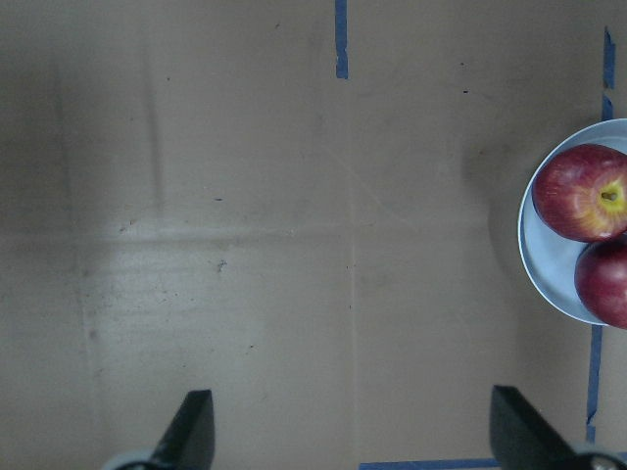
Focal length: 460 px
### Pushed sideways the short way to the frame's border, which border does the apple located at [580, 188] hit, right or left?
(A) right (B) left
(A)

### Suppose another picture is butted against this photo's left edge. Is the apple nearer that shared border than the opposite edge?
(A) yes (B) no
(B)

